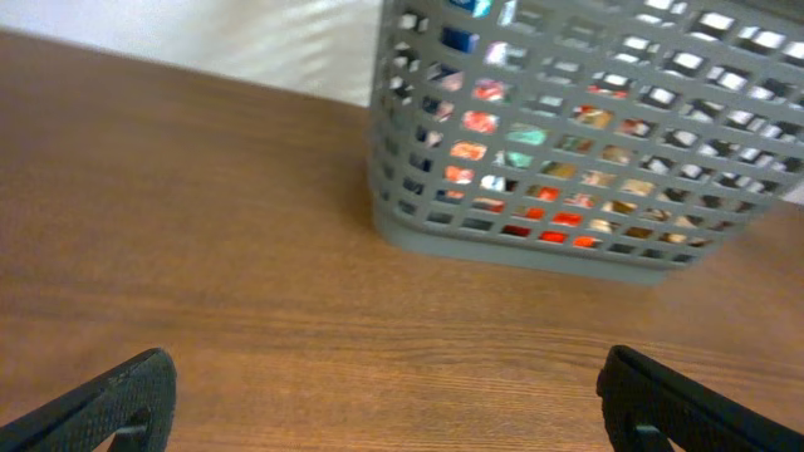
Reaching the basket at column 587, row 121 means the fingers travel 5.1 in to the right, 0.5 in up and 8.6 in forward.
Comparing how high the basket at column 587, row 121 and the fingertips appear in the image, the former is higher.
